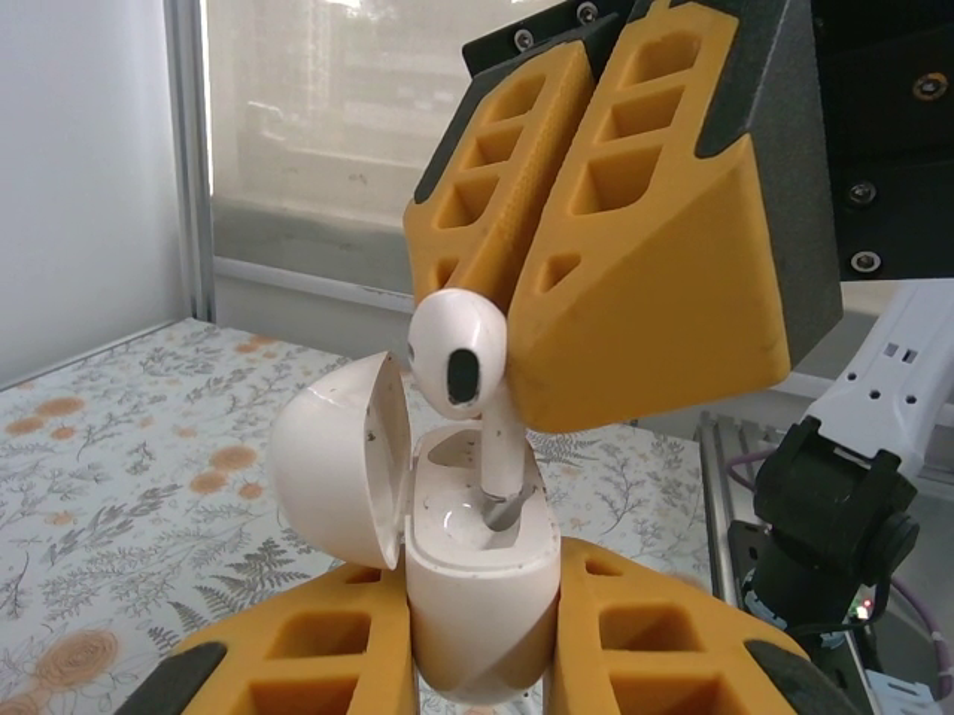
Ignore everything else; how wide is the white earbud? Report lengths in cm. 1.1 centimeters
What's the distance from my viewpoint to the white earbud? Report lengths in cm. 6.7 centimeters
